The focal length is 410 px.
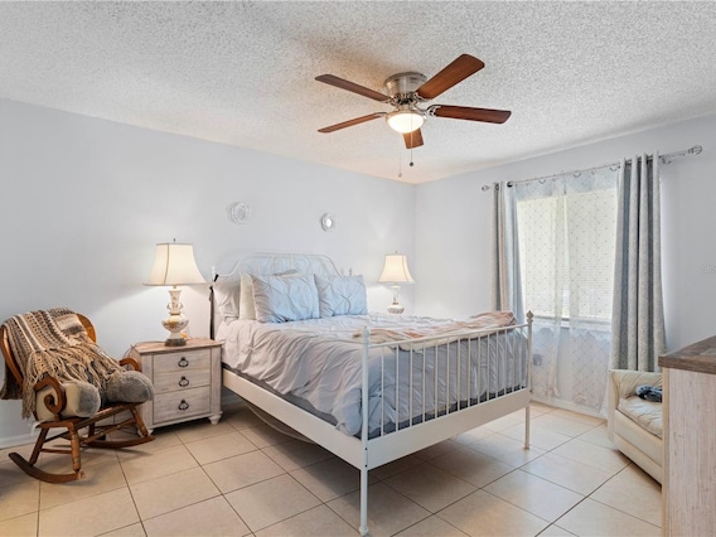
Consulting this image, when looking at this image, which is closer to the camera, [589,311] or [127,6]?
[127,6]

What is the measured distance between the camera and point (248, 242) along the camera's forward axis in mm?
3945

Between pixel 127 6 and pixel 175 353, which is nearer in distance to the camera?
pixel 127 6

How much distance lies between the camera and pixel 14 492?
220 centimetres

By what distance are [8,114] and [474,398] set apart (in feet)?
12.2

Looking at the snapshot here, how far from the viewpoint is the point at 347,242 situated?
15.5ft

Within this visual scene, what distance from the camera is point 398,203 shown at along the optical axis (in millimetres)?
5282

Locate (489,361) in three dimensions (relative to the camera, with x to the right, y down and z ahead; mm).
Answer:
(844, 596, 2659)

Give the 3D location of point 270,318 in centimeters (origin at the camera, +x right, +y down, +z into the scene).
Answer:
(-71, 40, 326)

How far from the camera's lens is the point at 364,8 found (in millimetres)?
1835

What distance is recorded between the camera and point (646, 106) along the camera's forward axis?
299 centimetres

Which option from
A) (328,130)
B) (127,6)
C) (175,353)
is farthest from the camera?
(175,353)

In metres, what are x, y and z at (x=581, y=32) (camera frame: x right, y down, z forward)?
(1.10, -1.17, 2.06)

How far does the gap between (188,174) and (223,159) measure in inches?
14.7

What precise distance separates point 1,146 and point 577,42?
3.68 meters

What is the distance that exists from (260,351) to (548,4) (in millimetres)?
2588

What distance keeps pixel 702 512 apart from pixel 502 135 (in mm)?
3014

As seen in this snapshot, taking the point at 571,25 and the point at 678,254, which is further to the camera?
the point at 678,254

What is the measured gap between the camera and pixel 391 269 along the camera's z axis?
478 centimetres

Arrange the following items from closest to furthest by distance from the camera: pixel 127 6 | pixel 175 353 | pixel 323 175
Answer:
pixel 127 6 < pixel 175 353 < pixel 323 175

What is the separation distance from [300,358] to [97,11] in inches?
80.9

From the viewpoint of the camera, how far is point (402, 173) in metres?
4.89

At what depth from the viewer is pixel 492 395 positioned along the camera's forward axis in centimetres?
270
